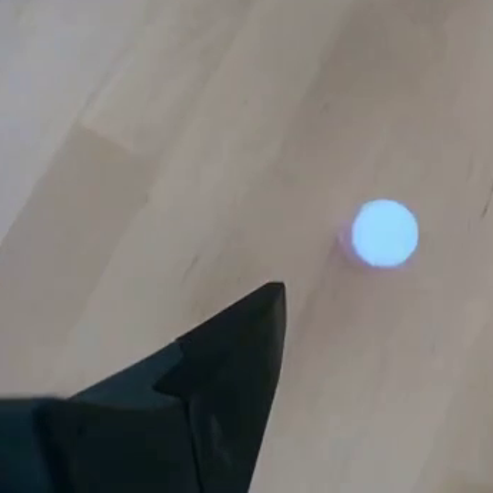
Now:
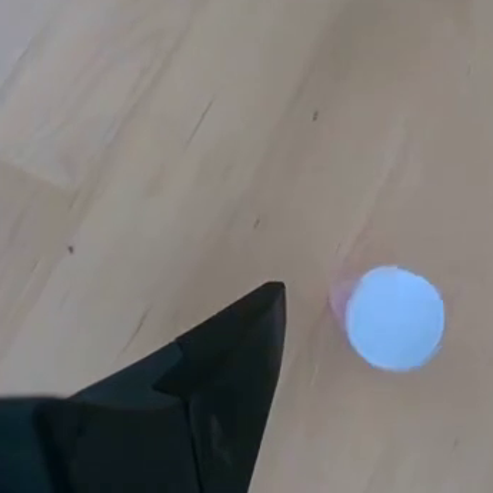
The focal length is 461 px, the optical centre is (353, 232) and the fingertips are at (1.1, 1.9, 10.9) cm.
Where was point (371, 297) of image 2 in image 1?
[369, 219]
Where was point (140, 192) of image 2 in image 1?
[194, 166]
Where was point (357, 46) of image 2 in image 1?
[356, 56]
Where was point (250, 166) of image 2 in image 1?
[275, 145]
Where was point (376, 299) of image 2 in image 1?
[372, 220]
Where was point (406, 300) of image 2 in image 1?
[393, 222]
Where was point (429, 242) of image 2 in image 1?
[412, 198]
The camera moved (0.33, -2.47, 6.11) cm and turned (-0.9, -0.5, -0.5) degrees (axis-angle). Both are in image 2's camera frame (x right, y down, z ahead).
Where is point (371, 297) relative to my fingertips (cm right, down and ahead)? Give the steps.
Match in image 1: (369, 219)
Lens distortion: small
Without the rotation = (369, 219) rotated by (0.9, 0.5, 0.5) degrees = (373, 212)
Parallax in y = 212 - 297 = -85 px
Pixels from centre = 212 - 232 = -20 px
Depth = (focal length × move down - pixels from centre × move ahead) / parallax = (461 × (-2.47) - (-20) × 6.11) / (-85) = (-1138.67 - (-122.2)) / (-85) = -1016.47 / (-85) = 12.0 cm
Right of the camera = (x - centre x) × depth / focal length = (371 - 353) × 12.0 / 461 = 0.5 cm
Down from the camera = (y - centre y) × depth / focal length = (297 - 232) × 12.0 / 461 = 1.7 cm
From the fingertips = (right, down, depth) - fingertips = (0.5, 1.7, 12.0) - (1.1, 1.9, 10.9) = (-0.6, -0.2, 1.1) cm
Between the fingers? maybe
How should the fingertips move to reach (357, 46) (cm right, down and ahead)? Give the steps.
Match in image 1: (356, 56)
Lens distortion: small
Without the rotation = (356, 56) rotated by (0.9, 0.5, 0.5) degrees = (362, 48)
Parallax in x = 362 - 357 = 5 px, too small to triangulate
Depth ≈ 18.9 cm
Right of the camera = (x - centre x) × depth / focal length = (357 - 353) × 18.9 / 461 = 0.2 cm
Down from the camera = (y - centre y) × depth / focal length = (46 - 232) × 18.9 / 461 = -7.6 cm
From the fingertips = (right, down, depth) - fingertips = (0.2, -7.6, 18.9) - (1.1, 1.9, 10.9) = (-0.9, -9.5, 8.0) cm
Between the fingers? no
